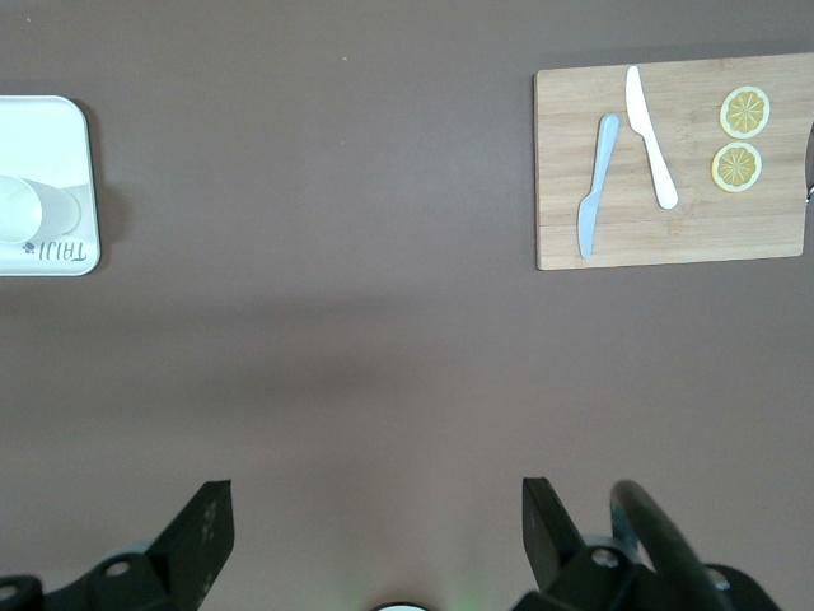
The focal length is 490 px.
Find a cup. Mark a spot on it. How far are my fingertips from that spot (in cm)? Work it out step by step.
Where the fingertips would meet: pixel (377, 486), depth: about 16.4 cm
Cup: pixel (26, 208), depth: about 61.1 cm
Ahead = object depth - fingertip depth = 61.1 - 16.4 = 44.7 cm
Right of the fingertips: about -47.1 cm
Down from the fingertips: about -18.4 cm
Total distance = sqrt(ahead^2 + right^2 + down^2) = sqrt(44.7^2 + (-47.1)^2 + (-18.4)^2) = 67.5 cm
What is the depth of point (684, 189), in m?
0.605
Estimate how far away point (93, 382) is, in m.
0.668
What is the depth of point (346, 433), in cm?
67.3
